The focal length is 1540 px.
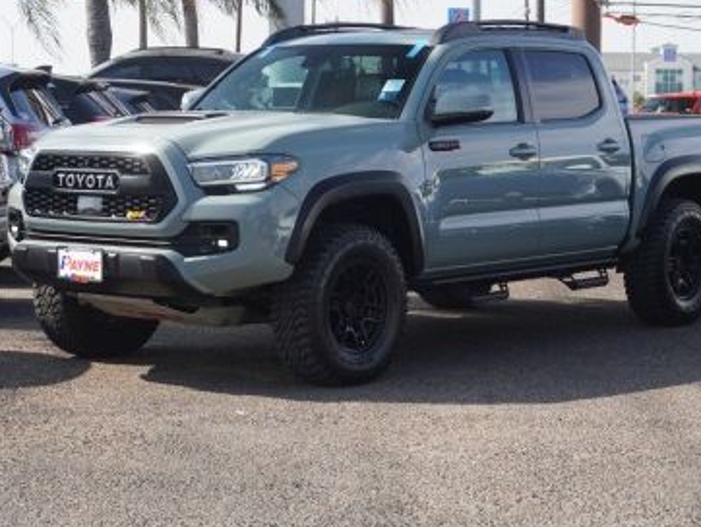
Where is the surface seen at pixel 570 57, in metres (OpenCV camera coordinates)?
(1.42, -1.33, 9.89)

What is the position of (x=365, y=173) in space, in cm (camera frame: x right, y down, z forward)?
(8, -48, 818)

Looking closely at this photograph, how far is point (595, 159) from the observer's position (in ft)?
31.9

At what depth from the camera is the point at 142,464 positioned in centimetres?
664

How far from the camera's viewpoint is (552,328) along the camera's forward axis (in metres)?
10.6

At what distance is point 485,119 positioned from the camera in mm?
8865

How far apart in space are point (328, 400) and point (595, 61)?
345cm

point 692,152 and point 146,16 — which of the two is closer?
point 692,152

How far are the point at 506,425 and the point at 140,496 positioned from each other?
6.64 feet

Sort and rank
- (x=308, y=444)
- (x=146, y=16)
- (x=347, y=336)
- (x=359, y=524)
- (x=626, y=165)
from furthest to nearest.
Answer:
(x=146, y=16)
(x=626, y=165)
(x=347, y=336)
(x=308, y=444)
(x=359, y=524)

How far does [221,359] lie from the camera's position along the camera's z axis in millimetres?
9174

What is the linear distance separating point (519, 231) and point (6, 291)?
4.70 meters

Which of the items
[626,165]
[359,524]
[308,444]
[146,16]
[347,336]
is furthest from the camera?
[146,16]

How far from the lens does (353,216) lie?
8446 millimetres

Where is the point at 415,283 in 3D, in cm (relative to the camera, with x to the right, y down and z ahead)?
(37, 12, 876)

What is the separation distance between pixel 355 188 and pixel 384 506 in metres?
2.44

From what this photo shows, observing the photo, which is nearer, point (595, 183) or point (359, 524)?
point (359, 524)

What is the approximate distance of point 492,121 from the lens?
9.16 m

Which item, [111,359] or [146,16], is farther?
[146,16]

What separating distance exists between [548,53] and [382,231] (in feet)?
6.28

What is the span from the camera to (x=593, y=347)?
9.72 m

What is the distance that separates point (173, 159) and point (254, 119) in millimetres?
787

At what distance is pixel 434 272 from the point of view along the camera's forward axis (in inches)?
345
